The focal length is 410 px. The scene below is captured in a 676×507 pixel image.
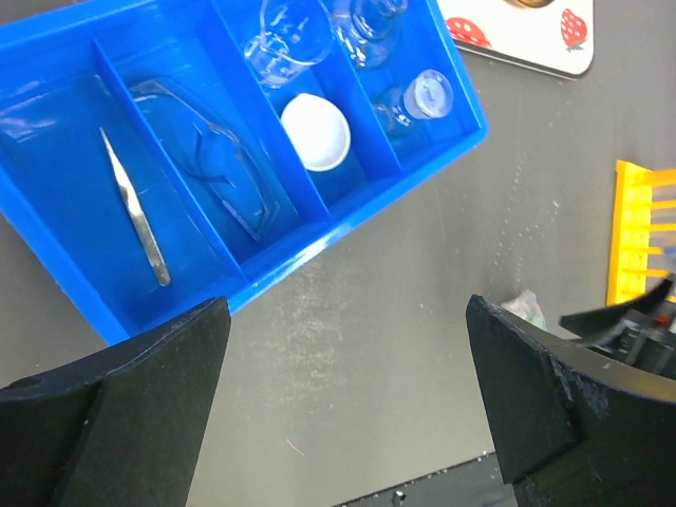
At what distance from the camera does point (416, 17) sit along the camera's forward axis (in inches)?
13.92

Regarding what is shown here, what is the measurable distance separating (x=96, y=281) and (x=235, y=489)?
215 mm

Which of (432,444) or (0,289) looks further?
(432,444)

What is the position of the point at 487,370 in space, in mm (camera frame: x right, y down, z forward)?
(44, 36, 127)

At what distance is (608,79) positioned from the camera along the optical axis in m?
0.606

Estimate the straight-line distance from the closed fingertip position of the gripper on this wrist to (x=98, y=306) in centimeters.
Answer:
17.0

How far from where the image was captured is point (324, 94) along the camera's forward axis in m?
0.379

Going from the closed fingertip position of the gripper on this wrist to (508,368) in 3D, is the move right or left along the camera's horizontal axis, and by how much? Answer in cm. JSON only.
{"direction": "right", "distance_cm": 4.3}

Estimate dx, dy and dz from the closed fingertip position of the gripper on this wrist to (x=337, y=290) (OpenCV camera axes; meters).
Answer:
(-0.007, 0.017, 0.256)

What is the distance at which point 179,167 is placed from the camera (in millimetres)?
332

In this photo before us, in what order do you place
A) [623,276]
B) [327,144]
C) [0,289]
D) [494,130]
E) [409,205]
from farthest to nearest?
[623,276] > [494,130] > [409,205] > [327,144] > [0,289]

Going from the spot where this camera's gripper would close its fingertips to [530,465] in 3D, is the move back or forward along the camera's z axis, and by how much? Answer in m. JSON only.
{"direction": "back", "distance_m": 0.053}

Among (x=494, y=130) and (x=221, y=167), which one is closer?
(x=221, y=167)

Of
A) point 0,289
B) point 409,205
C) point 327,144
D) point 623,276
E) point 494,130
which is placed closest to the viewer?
point 0,289

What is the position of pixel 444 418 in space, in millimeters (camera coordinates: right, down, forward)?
(116, 189, 471)

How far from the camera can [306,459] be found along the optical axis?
0.393 meters

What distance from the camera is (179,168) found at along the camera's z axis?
1.089ft

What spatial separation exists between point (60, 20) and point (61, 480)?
0.254m

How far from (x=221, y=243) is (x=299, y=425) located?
19.9 centimetres

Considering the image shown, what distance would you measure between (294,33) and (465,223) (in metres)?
0.277

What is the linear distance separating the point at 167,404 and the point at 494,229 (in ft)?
1.533

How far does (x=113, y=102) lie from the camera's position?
1.012 ft

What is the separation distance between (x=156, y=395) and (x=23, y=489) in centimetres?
3.4

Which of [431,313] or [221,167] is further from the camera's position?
[431,313]

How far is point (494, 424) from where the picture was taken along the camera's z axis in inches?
4.72

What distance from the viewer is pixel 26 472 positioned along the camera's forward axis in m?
0.061

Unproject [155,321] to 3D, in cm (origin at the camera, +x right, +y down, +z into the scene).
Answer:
(-14.2, 5.1, 31.2)
